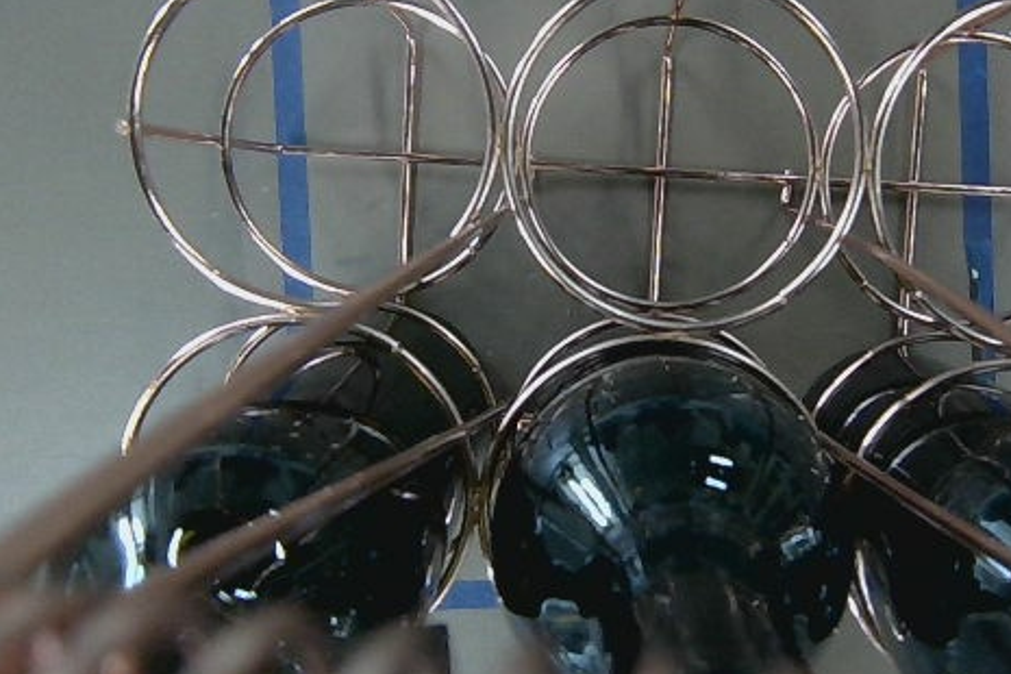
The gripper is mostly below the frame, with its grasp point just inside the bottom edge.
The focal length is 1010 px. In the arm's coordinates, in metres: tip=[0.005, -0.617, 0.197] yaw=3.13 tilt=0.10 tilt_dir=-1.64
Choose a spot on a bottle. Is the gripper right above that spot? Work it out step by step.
Bottle: at (666, 492)
Going straight down, the gripper lands at: (700, 658)
Gap right in the picture ≈ -0.004 m
Gap up in the picture ≈ 0.023 m
Picture right, in the arm's axes = (cos(yaw), sin(yaw)) = (cos(3.13), sin(3.13)) = (-1.000, 0.012)
Picture up, in the arm's axes = (-sin(yaw), cos(yaw)) = (-0.012, -1.000)
Move = gap right × picture right + gap up × picture up = -0.004 × (-1.000, 0.012) + 0.023 × (-0.012, -1.000) = (0.004, -0.023) m
New position = tip + move = (0.005, -0.617) + (0.004, -0.023) = (0.009, -0.640) m
Length of the move = √(0.004² + (-0.023)²) = 0.023 m
Lined up (within 0.02 m)? 0.023 ≥ 0.02, so no
